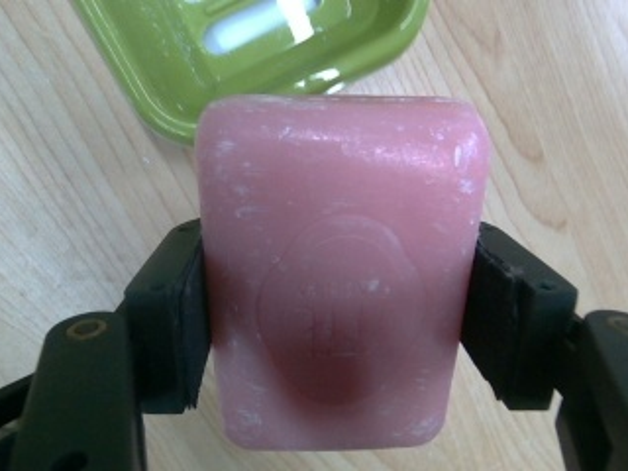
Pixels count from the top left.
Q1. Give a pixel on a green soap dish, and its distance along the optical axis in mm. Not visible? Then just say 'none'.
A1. [263, 50], 138 millimeters

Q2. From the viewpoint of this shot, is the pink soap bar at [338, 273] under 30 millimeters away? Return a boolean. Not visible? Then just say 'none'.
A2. false

